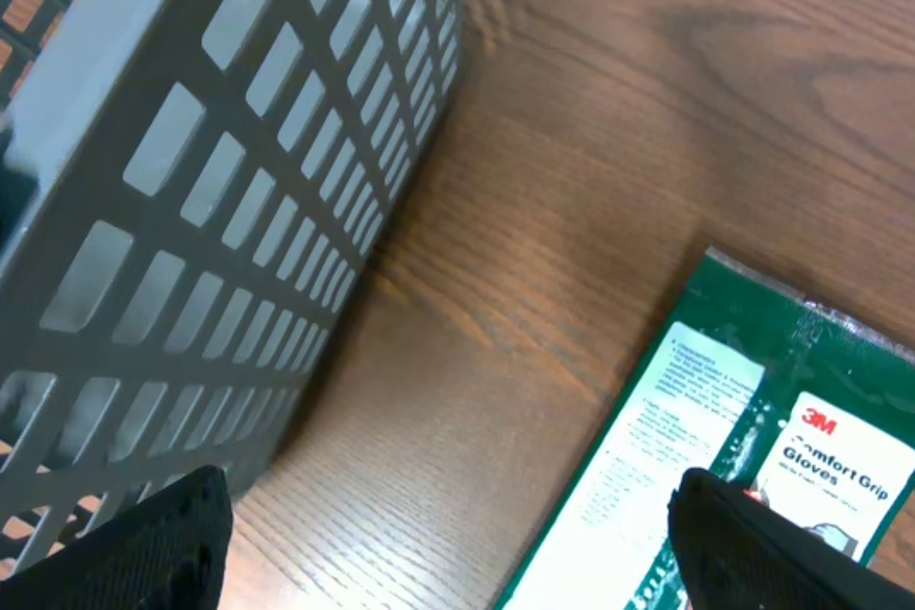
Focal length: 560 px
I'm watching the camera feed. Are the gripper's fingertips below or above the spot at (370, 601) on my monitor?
above
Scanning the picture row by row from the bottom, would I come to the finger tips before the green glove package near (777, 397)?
yes
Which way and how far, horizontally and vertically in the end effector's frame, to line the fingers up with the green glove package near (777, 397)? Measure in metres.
right by 0.169, then down by 0.094
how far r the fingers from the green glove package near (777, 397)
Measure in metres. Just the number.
0.251
